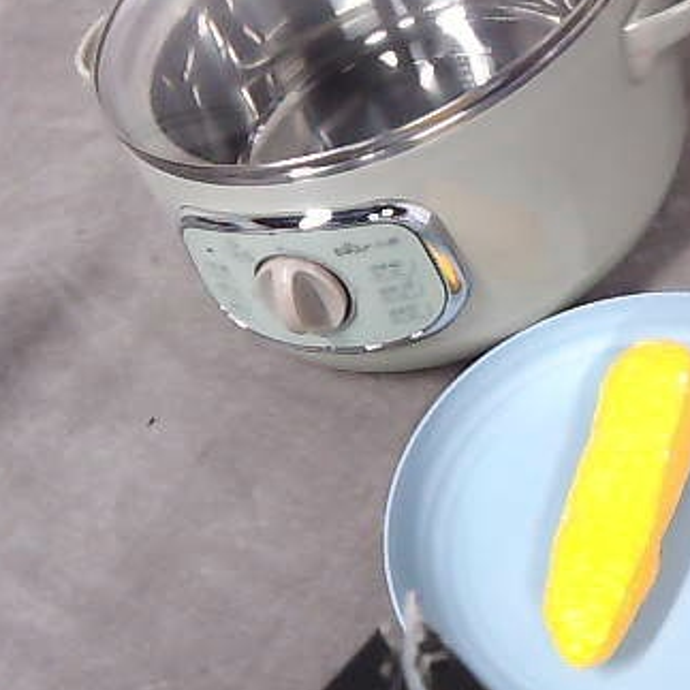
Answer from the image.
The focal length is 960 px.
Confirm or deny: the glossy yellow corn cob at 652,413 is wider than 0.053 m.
No

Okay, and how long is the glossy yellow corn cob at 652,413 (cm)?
~12.8 cm

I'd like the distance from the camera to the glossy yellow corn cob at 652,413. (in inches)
~14.0 in

